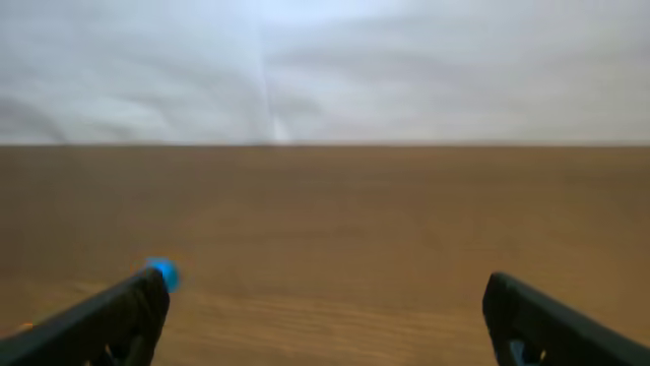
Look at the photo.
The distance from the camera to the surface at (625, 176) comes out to 47.8 cm.
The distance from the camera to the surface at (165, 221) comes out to 48.5 cm.
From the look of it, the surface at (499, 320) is 9.0 cm from the camera.
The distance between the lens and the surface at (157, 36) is 60.8 cm.
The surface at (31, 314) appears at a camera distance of 36.0 cm.
